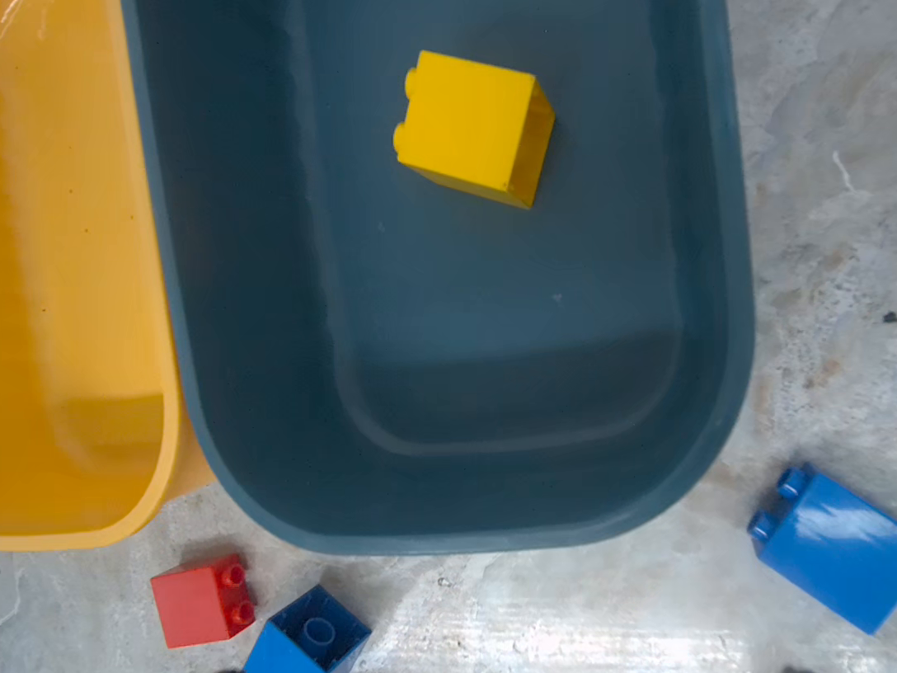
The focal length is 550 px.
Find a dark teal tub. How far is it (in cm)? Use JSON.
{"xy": [465, 374], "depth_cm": 21.2}
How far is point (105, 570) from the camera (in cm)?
28.4
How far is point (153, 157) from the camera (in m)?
0.166
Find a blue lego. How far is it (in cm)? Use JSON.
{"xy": [844, 552], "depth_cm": 16.7}
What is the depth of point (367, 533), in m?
0.159
